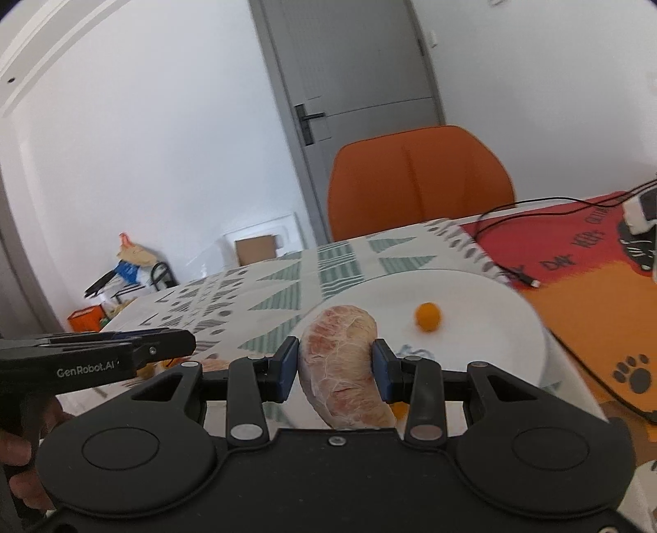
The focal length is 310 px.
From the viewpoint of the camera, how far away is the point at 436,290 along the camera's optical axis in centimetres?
28.0

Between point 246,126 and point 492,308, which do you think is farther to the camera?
point 246,126

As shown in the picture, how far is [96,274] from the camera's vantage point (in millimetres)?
1822

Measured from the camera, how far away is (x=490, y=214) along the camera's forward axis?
50.4cm

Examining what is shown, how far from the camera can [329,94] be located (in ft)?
4.751

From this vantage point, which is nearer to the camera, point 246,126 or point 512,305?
point 512,305

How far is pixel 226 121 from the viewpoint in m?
1.486

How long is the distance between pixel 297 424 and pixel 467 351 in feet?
0.467

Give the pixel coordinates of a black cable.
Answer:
(523, 276)

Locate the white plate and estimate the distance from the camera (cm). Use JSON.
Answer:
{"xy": [493, 328], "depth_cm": 22.4}

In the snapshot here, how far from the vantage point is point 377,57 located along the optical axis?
136.0cm

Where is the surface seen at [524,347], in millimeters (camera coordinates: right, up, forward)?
(131, -54, 182)

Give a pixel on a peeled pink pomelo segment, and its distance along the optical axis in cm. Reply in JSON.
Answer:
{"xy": [343, 369], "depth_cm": 11.5}

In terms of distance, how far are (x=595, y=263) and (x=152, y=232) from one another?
2.119m

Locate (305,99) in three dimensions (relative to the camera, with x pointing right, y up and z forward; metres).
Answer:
(-0.171, 0.925, 1.454)

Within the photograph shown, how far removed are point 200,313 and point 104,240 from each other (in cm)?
197.8

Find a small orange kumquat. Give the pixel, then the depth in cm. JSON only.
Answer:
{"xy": [427, 317], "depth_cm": 25.8}

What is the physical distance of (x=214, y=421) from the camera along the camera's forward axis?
229mm

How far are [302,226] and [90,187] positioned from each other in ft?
5.149

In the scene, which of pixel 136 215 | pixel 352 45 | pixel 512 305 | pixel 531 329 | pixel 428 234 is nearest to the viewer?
pixel 531 329

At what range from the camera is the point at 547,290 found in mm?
275
